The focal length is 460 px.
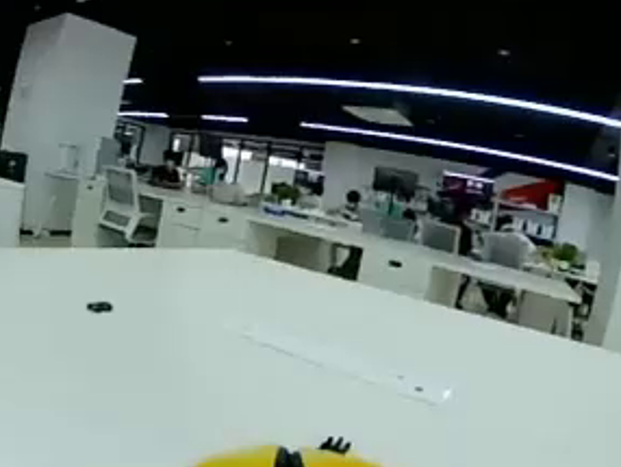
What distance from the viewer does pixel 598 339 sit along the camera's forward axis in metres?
2.078

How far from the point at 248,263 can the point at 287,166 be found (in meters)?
3.619

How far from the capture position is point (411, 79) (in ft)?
13.839

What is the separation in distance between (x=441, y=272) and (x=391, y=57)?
2.469 metres

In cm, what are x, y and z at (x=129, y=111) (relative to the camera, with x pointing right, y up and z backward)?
(-200.8, 137.8, -472.5)

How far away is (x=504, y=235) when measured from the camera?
3.822m

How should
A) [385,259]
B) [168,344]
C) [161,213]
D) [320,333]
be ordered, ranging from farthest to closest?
[161,213] → [385,259] → [320,333] → [168,344]

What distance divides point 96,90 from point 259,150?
6.074 feet

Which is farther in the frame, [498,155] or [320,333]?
[498,155]

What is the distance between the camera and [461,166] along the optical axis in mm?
4438

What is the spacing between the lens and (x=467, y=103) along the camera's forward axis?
4.284 meters

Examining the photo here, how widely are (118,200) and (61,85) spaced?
5.635 feet

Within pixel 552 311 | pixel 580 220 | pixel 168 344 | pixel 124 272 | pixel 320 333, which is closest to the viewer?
pixel 168 344

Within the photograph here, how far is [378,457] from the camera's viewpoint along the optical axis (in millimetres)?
305

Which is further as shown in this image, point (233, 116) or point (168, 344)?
point (233, 116)

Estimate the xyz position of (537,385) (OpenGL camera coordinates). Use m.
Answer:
(0.299, -0.195, -0.526)

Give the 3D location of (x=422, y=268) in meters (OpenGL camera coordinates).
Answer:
(0.570, -0.174, -2.290)

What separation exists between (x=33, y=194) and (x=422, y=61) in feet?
12.684

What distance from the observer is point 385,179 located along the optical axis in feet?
14.879

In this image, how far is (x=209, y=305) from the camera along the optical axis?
2.053ft

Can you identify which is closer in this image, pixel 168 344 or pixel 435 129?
pixel 168 344

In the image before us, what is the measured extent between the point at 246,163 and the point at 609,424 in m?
4.397

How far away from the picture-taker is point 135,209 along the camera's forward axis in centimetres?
319.4
